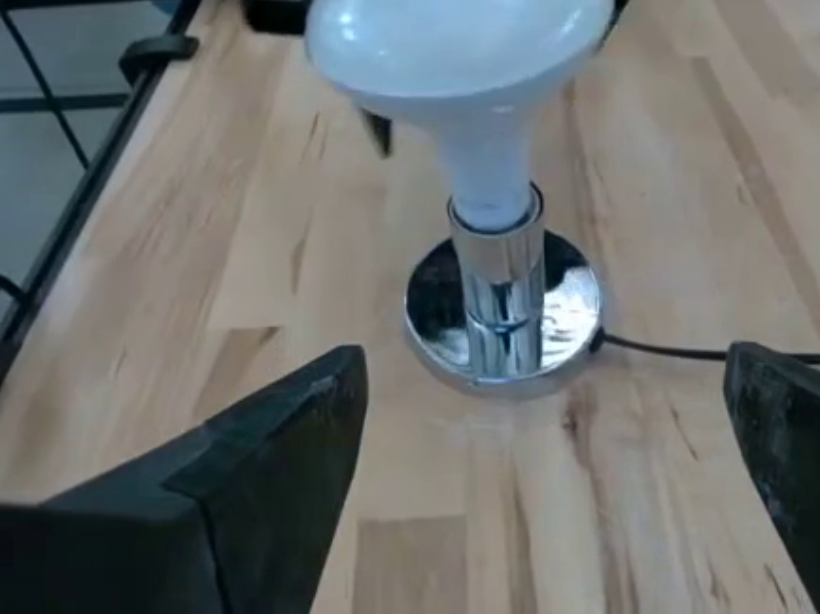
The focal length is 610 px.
<question>Applying a synthetic depth-of-field filter focused right near the lens, which would lose less detail, the lightbulb @ (460, 19) or the silver socket @ (503, 303)?</question>
<answer>the lightbulb</answer>
<question>Looking from the bottom of the picture upward, is the lightbulb @ (460, 19) seen later than the silver socket @ (503, 303)?</question>
<answer>yes</answer>
